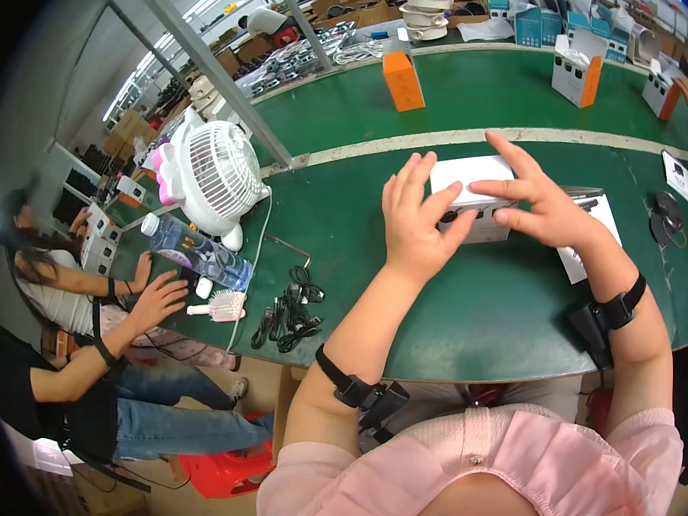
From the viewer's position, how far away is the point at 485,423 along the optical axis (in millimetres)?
205

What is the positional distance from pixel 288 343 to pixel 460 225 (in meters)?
0.30

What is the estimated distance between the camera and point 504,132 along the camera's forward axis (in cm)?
38.9

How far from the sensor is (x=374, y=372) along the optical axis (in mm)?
293

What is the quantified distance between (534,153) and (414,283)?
0.35 metres

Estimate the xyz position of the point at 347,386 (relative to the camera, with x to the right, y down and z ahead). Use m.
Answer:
(0.002, 0.146, 0.275)

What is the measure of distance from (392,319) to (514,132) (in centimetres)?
41.5

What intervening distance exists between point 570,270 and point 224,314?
572 mm

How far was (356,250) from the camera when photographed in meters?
0.41

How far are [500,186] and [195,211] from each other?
1.430 feet

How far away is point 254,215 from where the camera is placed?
0.55 metres

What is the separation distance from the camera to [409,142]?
1.503 feet

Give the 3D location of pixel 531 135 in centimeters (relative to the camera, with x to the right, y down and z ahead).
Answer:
(34.2, -23.3, 36.1)

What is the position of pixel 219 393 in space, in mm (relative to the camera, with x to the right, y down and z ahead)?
(-632, 662, 1080)

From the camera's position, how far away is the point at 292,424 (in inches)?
10.23

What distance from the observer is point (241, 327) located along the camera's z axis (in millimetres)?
460

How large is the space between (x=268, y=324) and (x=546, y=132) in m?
0.62

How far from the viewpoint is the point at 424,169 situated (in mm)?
263
